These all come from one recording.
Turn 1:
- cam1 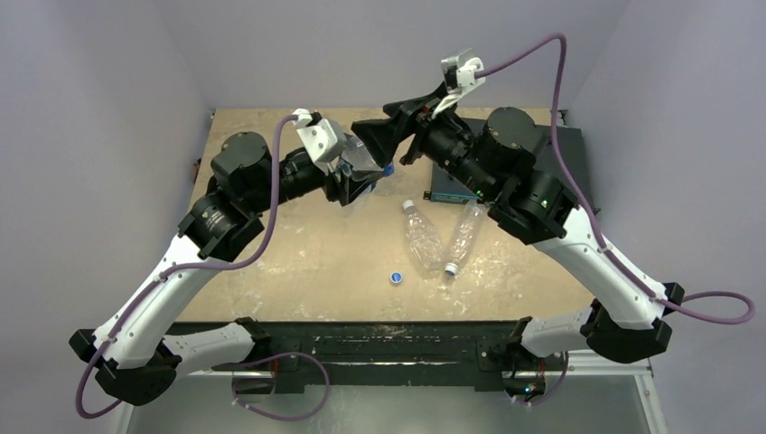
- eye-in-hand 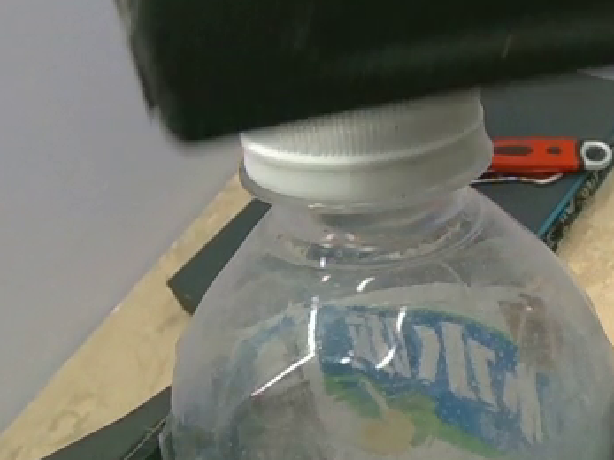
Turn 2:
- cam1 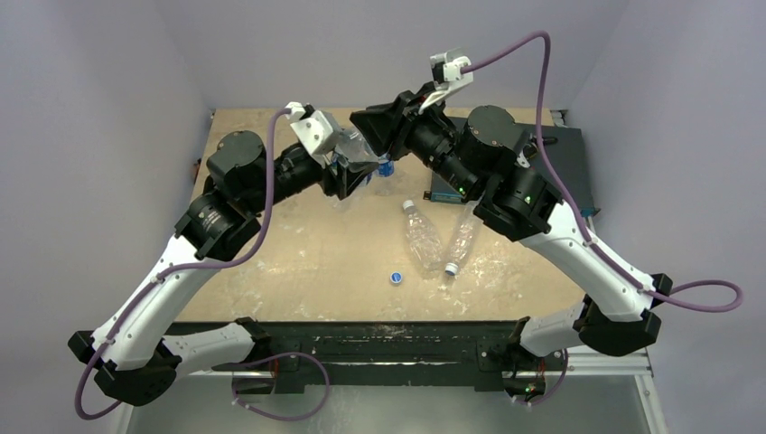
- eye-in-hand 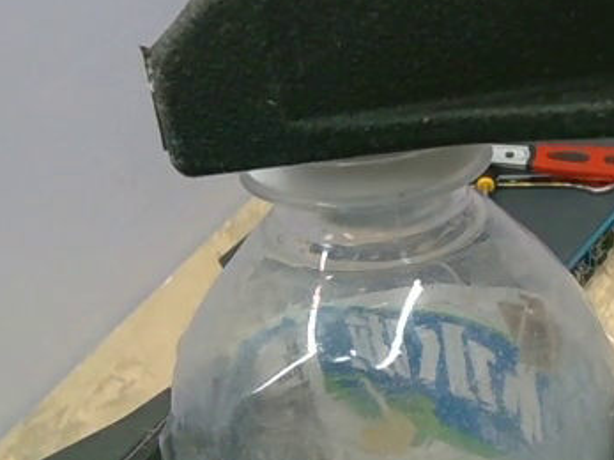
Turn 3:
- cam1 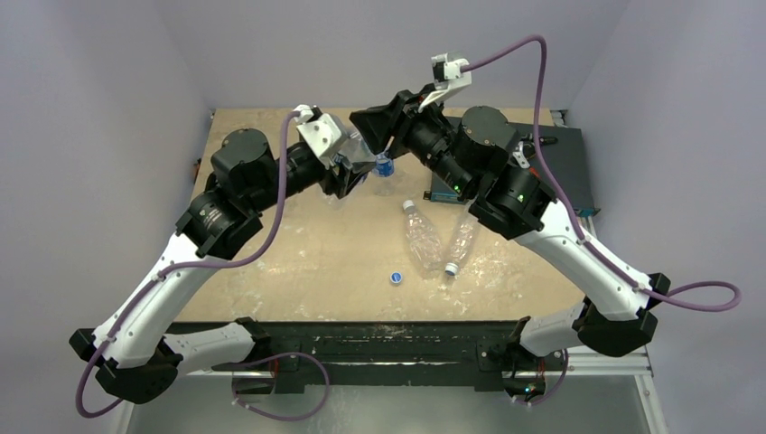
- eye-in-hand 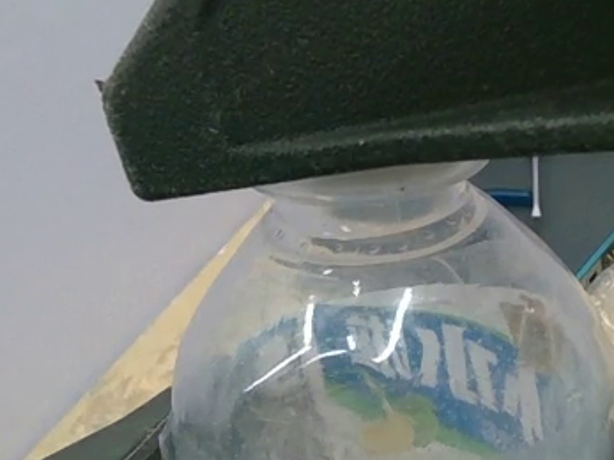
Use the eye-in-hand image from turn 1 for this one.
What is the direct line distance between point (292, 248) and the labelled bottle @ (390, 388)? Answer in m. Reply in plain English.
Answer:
Just about 0.021 m.
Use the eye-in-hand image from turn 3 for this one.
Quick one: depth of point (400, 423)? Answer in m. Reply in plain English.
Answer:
0.091 m, roughly.
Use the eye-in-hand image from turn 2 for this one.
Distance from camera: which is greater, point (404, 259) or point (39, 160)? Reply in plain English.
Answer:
Point (39, 160), I'd say.
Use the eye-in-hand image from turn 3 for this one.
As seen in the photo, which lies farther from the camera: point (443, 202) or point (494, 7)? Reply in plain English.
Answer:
The more distant is point (443, 202).
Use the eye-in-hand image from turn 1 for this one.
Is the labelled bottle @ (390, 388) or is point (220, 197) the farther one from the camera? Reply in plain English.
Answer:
point (220, 197)
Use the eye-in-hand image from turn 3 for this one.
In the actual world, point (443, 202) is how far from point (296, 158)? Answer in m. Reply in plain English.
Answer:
Estimated: 0.024 m.
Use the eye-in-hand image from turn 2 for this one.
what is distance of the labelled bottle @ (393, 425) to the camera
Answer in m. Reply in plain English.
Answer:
The camera is 0.091 m from the labelled bottle @ (393, 425).
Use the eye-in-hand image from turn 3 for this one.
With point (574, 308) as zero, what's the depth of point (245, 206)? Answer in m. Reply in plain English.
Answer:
My estimate is 0.748 m.
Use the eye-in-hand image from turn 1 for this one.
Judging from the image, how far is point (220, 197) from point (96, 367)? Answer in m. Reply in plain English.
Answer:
About 0.233 m apart.
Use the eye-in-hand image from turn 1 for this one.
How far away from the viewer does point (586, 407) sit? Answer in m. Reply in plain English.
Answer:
That's 0.095 m.
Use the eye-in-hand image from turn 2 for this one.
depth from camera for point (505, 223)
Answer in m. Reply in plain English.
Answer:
Roughly 0.102 m from the viewpoint.
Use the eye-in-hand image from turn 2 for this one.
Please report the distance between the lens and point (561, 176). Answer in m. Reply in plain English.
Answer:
The depth is 0.705 m.
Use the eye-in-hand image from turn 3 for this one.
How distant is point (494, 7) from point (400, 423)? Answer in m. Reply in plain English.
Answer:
Approximately 0.049 m.
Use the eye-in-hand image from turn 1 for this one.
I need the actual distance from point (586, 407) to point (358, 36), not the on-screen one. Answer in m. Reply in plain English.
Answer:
It's about 0.061 m.
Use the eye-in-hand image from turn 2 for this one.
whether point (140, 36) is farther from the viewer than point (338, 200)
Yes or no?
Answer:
Yes
